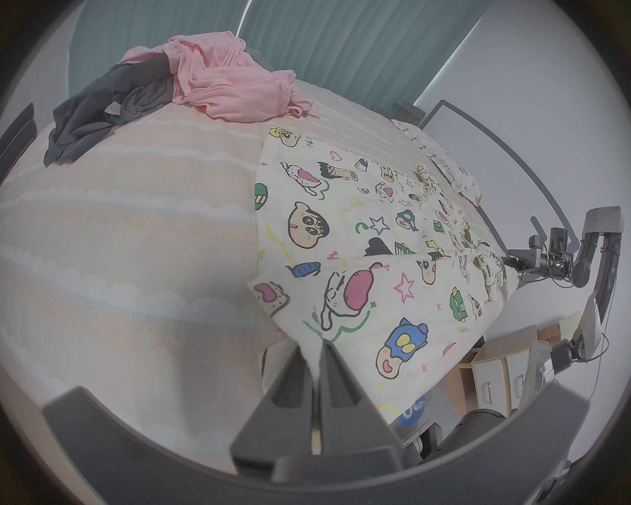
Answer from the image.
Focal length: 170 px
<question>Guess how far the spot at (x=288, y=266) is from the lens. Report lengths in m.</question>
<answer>0.114 meters.</answer>
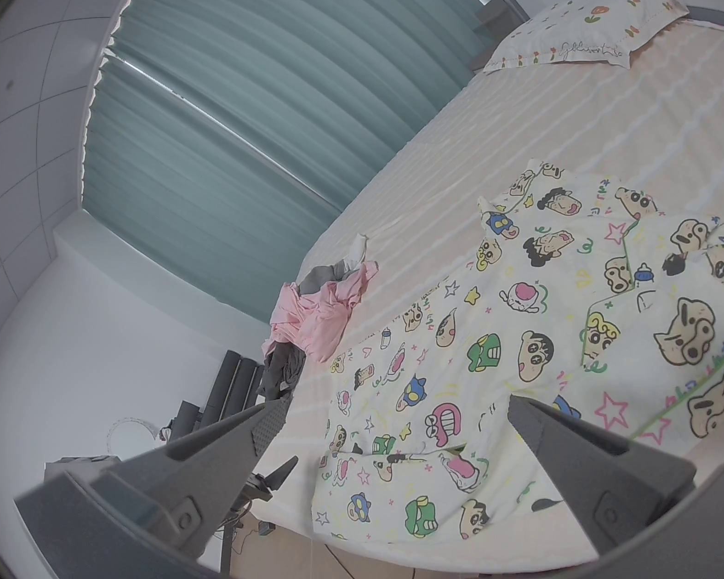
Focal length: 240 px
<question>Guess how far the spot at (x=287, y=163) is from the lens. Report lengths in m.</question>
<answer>1.501 meters.</answer>
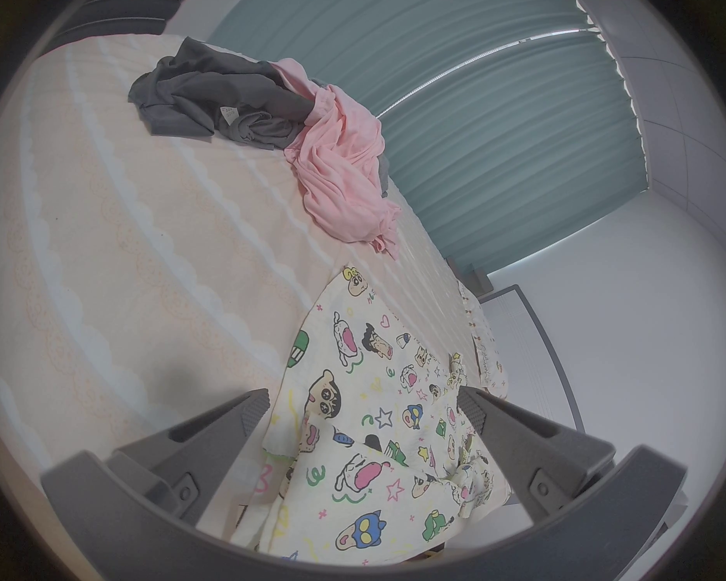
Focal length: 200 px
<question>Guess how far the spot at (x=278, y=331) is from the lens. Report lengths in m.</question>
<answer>0.160 meters.</answer>
